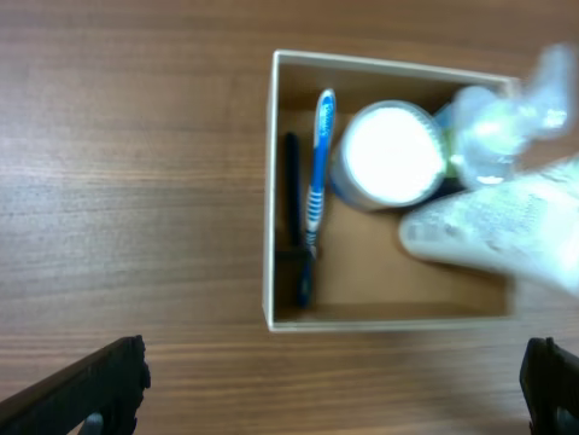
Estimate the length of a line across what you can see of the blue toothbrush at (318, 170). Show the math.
True size ~ 18.6 cm
Opposite edges: (305, 306), (327, 90)
Size in pixels = sqrt((327 - 305)**2 + (306 - 90)**2) = 217 px
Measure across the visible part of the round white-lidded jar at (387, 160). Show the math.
True size ~ 7.9 cm
Opposite edges: (387, 100), (387, 207)
Size in pixels = 207 - 100 = 107 px
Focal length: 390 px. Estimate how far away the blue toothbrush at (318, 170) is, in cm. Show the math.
Depth = focal length * true size / size in pixels = 390 * 18.6 / 217 = 33.4 cm
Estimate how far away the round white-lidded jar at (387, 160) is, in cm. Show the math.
Depth = focal length * true size / size in pixels = 390 * 7.9 / 107 = 28.8 cm
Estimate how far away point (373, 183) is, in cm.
29.0
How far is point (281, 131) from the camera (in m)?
0.363
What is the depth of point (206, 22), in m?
0.356
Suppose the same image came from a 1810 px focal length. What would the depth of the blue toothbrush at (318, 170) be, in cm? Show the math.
Depth = focal length * true size / size in pixels = 1810 * 18.6 / 217 = 155.1 cm
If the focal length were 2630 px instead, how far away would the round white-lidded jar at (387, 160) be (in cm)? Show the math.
Depth = focal length * true size / size in pixels = 2630 * 7.9 / 107 = 194.2 cm
